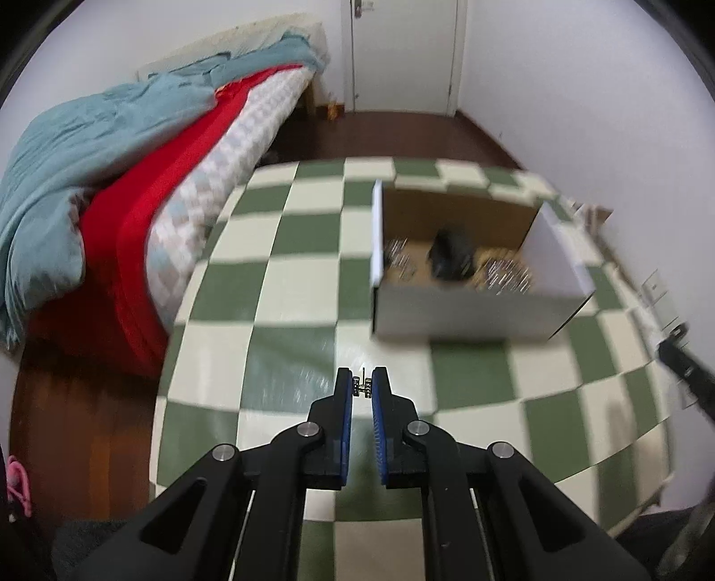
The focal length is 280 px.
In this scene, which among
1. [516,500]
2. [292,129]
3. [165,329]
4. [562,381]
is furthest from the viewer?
[292,129]

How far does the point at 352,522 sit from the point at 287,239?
0.937ft

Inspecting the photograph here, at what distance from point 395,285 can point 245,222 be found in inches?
9.71

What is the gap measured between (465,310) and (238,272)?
22.8 cm

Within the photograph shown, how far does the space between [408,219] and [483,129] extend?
1921mm

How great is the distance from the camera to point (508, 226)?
0.861 ft

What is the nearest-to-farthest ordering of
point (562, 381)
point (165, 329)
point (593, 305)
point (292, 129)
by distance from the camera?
1. point (562, 381)
2. point (593, 305)
3. point (165, 329)
4. point (292, 129)

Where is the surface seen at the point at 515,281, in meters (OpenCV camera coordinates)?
(0.166, -0.024, 0.261)

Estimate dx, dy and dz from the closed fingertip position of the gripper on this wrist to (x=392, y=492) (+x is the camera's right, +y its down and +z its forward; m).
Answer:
(0.023, 0.099, 0.029)

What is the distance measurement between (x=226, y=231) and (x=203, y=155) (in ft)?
0.849

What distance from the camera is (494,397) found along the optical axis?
7.73 inches

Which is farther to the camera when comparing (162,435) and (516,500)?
(162,435)

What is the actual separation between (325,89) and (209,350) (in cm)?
228.7

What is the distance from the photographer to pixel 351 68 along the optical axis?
1.553m

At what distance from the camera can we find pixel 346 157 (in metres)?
1.338

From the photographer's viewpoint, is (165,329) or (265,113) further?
(265,113)

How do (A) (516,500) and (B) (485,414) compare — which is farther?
(B) (485,414)

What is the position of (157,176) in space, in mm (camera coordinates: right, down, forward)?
(-348, -218, 340)

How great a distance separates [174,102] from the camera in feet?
1.481

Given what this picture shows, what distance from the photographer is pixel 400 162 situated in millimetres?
408

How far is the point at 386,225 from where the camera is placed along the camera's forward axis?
0.912ft

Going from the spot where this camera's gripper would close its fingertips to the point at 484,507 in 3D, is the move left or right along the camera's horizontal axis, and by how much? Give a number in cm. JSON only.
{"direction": "right", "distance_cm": 3.2}

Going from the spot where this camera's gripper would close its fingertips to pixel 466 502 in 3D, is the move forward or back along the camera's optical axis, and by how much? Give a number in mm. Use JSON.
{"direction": "back", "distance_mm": 86}

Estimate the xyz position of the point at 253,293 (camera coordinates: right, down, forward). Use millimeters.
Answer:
(-106, -10, 258)

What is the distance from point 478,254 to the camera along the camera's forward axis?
0.933ft

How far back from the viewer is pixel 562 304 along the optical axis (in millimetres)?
176

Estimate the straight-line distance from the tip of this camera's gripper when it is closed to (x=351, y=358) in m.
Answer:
0.090
